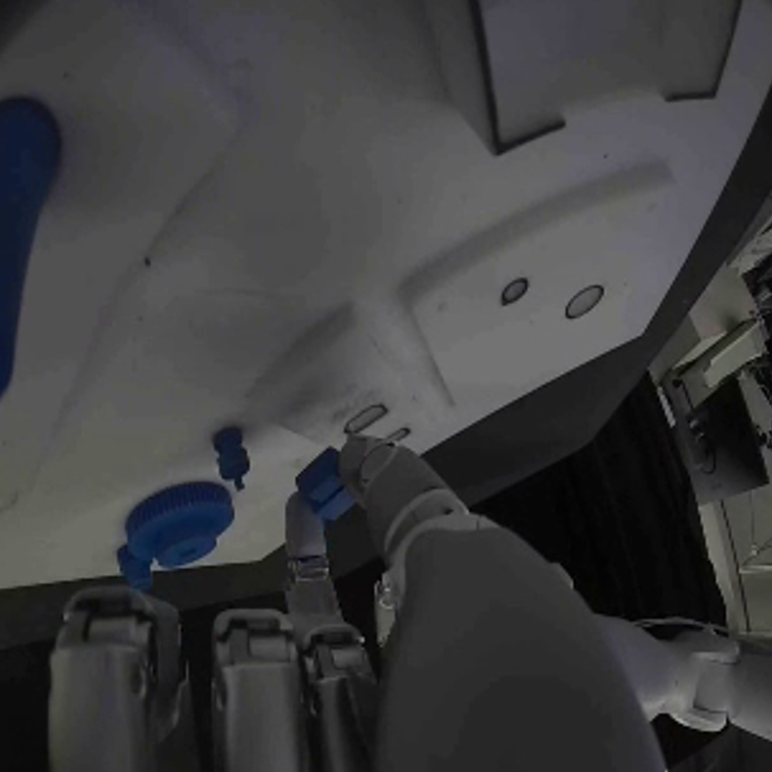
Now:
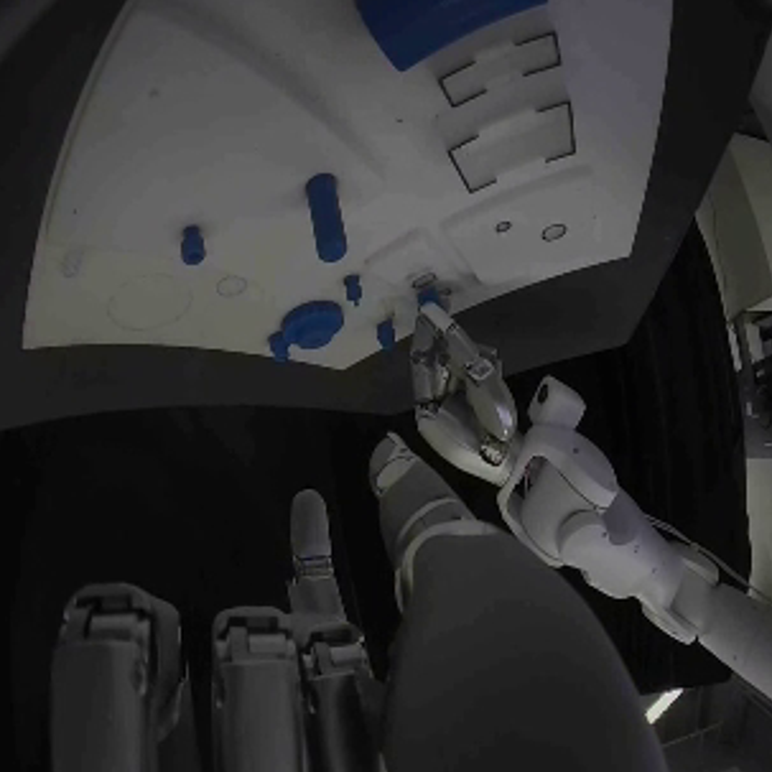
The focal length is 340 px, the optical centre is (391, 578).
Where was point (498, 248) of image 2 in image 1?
[492, 336]
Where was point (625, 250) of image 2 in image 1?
[641, 327]
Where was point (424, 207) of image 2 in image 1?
[363, 242]
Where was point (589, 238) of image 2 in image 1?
[613, 311]
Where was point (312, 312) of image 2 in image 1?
[173, 505]
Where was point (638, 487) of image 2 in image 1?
[605, 591]
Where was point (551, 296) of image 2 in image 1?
[533, 412]
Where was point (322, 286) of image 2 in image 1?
[170, 453]
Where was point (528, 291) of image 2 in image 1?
[508, 410]
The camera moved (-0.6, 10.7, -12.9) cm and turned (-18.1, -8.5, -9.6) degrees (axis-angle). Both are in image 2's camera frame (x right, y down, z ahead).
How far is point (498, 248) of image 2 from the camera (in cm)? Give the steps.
In image 1: (492, 336)
Lens distortion: too large to triangulate
Estimated depth ≈ 23.0 cm
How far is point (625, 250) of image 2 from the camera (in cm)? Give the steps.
In image 1: (641, 327)
Lens distortion: too large to triangulate
Estimated depth ≈ 23.3 cm
